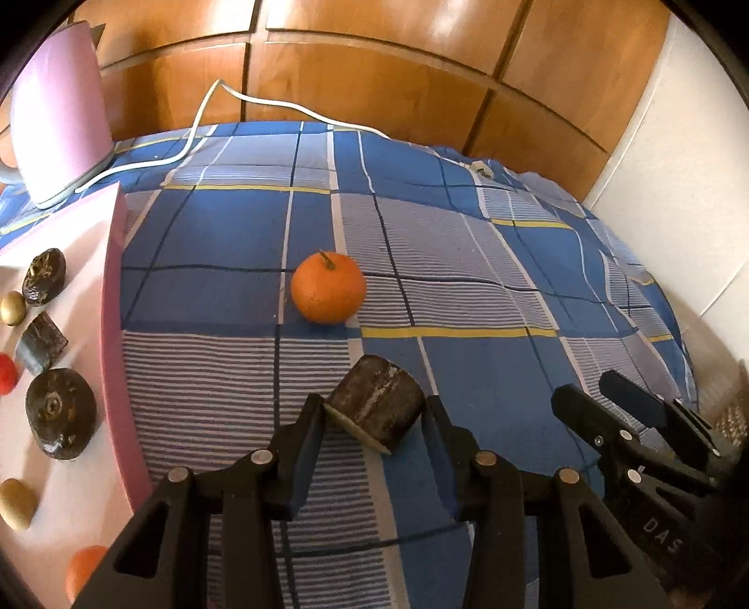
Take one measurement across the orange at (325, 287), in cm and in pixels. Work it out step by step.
Actual size ≈ 3.9 cm
Edges: (290, 287), (366, 287)
Apparent size = 366 - 290 = 76 px
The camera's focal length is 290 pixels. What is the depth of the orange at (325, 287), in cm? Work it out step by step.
Distance = focal length * actual size / apparent size = 290 * 3.9 / 76 = 14.9 cm
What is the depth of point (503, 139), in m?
0.417
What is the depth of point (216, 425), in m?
0.108
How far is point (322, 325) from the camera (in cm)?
15.6
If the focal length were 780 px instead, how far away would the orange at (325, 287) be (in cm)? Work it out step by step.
Distance = focal length * actual size / apparent size = 780 * 3.9 / 76 = 40.0 cm
